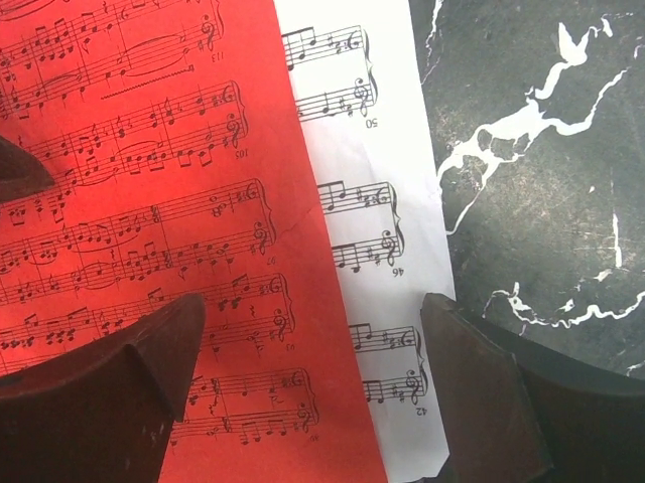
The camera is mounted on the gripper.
Checking: how far is the surface at (400, 308) from my camera right now?
0.155 metres

what depth is the surface at (369, 386) at
0.161 metres

What distance separates the surface at (140, 352) from the camera?
0.095 metres

For this image, determine the depth of the surface at (430, 394).
0.158 metres

Length of the straight line joining the surface at (430, 394) and the surface at (369, 386)?
0.022 metres

Distance from camera to the surface at (622, 382): does it exceed 0.034 metres?
yes

Does the gap between the lens and the surface at (475, 450) exceed 0.17 metres?
no

What's the range from the camera to the surface at (50, 413)?
0.063 metres

